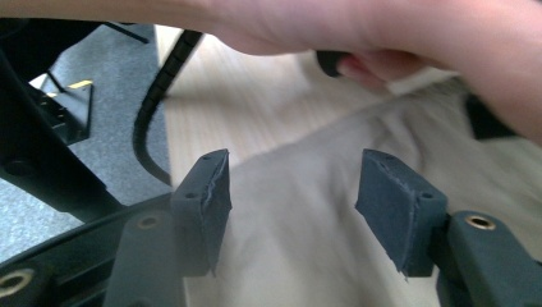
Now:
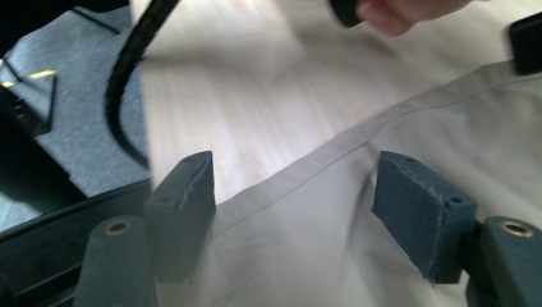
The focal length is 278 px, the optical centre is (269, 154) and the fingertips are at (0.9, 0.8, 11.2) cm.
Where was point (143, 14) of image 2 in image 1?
[168, 56]
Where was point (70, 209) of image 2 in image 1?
[107, 218]
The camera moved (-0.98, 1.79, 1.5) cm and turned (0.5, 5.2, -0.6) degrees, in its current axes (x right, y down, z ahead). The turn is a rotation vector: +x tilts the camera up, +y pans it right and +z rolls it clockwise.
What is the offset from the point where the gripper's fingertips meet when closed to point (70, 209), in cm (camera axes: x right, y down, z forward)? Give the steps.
Match in image 1: (107, 218)
Lens distortion: small
Corrected for the turn = (107, 218) rotated by (-0.5, -5.2, 0.6) degrees = (70, 223)
Shift in y = 223 - 209 = 14 px
Pixels from centre = 223 - 154 = 69 px
Depth = (focal length * move down - pixels from centre * move ahead) / shift = (278 * 1.79 - 69 * 1.5) / 14 = (497.62 - 103.5) / 14 = 394.12 / 14 = 28.2 cm
Right of the camera: about -20.4 cm
Down from the camera: about 5.6 cm
Offset = (right, down, depth) - fingertips = (-20.4, 5.6, 28.2) - (0.9, 0.8, 11.2) = (-21.3, 4.8, 17.0) cm
Between the fingers? no
